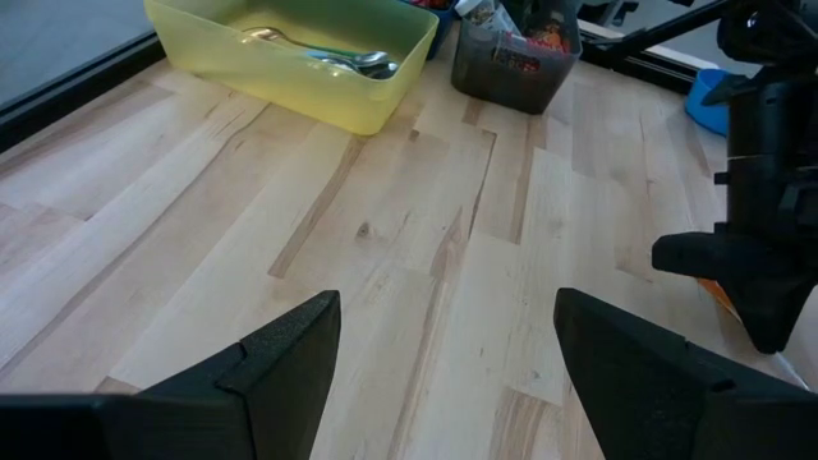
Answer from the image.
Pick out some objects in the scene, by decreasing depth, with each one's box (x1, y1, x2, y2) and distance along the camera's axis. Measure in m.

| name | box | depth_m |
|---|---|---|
| metal spoon | [244, 27, 389, 68] | 0.485 |
| dark gray plastic bin | [451, 0, 582, 114] | 0.481 |
| metal spoon | [362, 61, 399, 79] | 0.474 |
| yellow plastic bin | [144, 0, 438, 135] | 0.383 |

